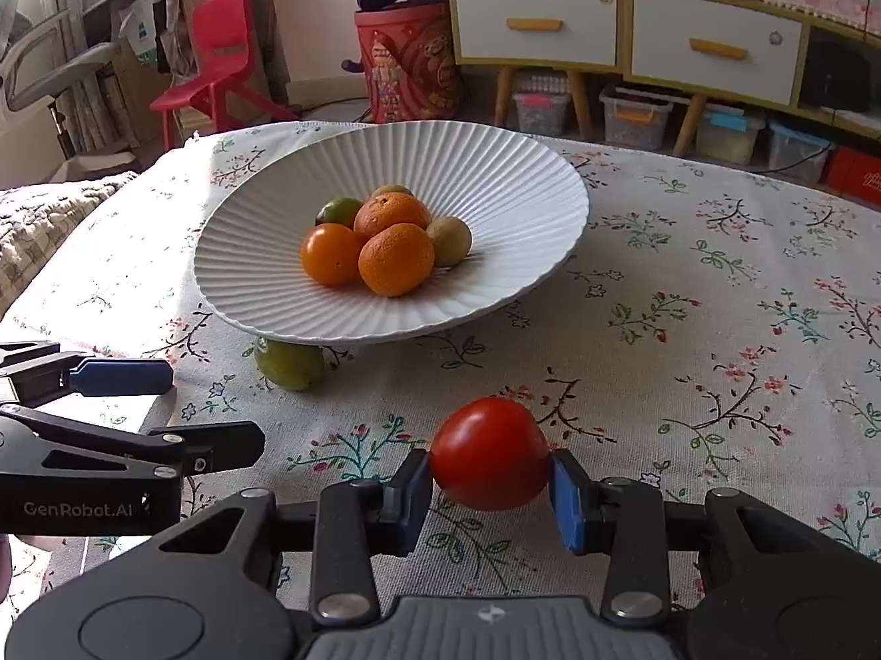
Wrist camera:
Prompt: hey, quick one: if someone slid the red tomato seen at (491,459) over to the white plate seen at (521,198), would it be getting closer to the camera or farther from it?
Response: farther

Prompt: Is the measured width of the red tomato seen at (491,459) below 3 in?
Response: Yes

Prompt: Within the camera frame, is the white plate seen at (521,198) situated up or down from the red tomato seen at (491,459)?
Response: up

